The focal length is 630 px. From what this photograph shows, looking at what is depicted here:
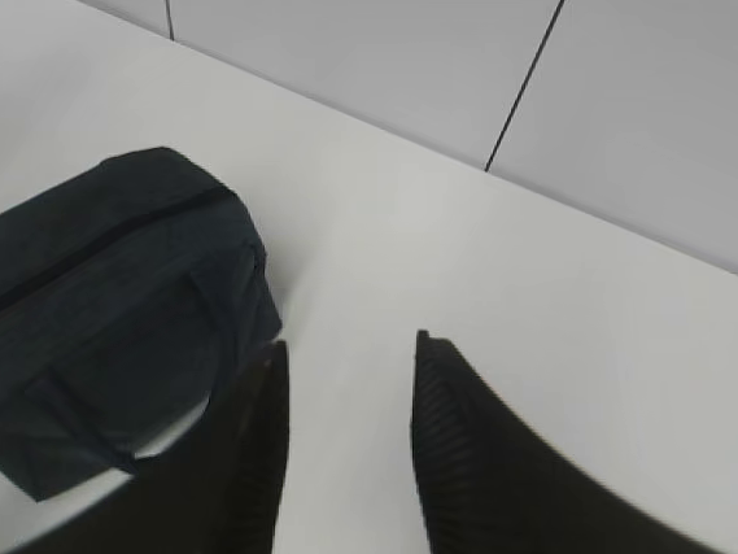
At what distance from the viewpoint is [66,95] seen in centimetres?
69.5

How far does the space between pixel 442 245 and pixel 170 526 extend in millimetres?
596

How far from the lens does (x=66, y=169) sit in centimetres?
64.4

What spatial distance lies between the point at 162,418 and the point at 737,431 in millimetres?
487

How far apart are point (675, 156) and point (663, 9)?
0.151 m

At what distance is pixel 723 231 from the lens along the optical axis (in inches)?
25.20

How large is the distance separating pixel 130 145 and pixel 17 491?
0.355 metres

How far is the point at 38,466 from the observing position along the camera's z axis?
434mm

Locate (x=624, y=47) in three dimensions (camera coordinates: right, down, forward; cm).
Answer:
(21.4, -19.2, 53.3)

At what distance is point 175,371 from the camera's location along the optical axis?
1.368 feet

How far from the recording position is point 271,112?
724mm

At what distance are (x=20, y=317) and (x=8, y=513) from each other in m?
0.197

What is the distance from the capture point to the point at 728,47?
495 mm

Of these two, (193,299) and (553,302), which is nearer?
(193,299)

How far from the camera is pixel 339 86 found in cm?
71.5

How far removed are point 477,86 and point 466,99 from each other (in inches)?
0.87

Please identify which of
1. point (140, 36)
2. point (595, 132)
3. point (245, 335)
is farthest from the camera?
point (140, 36)

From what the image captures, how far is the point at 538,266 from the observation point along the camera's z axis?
2.134 feet

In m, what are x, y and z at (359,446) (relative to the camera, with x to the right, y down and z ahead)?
(-0.008, 0.140, 0.531)

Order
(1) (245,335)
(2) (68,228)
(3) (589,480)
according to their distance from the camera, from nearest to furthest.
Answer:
(3) (589,480), (2) (68,228), (1) (245,335)

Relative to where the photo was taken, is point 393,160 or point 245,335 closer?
point 245,335

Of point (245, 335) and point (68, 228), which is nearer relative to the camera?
point (68, 228)

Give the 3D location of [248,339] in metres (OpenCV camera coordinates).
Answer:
(-0.096, 0.049, 0.506)
